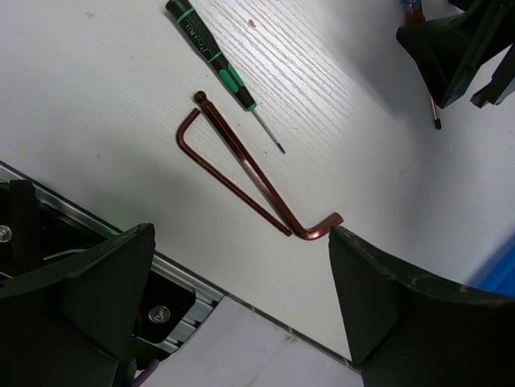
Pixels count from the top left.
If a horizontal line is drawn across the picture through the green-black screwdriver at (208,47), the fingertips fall below it.
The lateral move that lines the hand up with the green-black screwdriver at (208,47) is 3cm to the left.
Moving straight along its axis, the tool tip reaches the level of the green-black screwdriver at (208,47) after 15cm.
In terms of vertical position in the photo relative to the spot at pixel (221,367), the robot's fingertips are further up.
